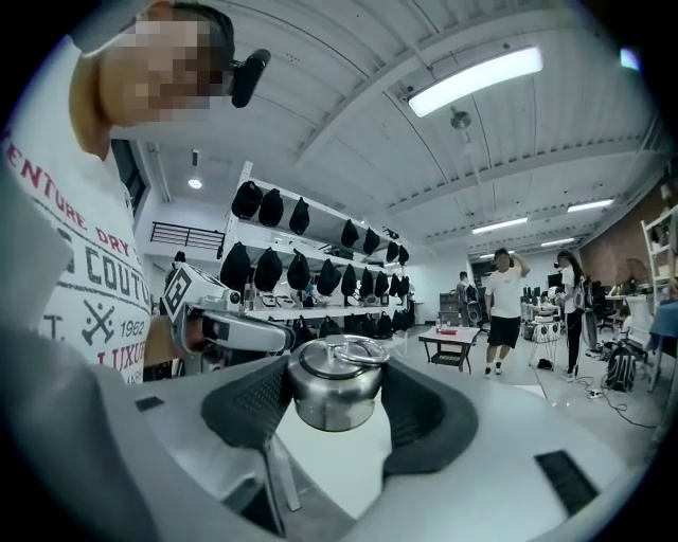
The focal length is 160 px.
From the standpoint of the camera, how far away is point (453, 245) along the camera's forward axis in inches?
167.65

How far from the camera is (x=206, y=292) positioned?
17.6cm

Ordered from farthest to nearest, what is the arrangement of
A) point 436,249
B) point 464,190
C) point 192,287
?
point 436,249 → point 464,190 → point 192,287

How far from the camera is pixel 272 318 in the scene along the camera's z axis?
0.88 meters

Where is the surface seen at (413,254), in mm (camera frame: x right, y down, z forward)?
(2537, -752, 5110)

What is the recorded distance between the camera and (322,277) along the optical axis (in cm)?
110.8

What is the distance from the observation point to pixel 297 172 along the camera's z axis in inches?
79.38

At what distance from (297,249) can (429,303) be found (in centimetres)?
494.3

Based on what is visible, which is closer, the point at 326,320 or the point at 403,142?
the point at 326,320

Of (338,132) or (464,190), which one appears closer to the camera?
(338,132)

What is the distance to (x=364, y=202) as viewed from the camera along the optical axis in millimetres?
2791

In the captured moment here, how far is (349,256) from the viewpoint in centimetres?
167.4

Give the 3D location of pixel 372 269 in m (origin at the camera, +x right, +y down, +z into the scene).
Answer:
(0.326, -0.071, 1.534)

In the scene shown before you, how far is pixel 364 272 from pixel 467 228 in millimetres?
3761

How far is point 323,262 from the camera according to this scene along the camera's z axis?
4.044 feet

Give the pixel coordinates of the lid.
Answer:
[327,361]

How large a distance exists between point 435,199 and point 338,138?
181.2 centimetres

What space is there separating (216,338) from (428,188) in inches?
122.29
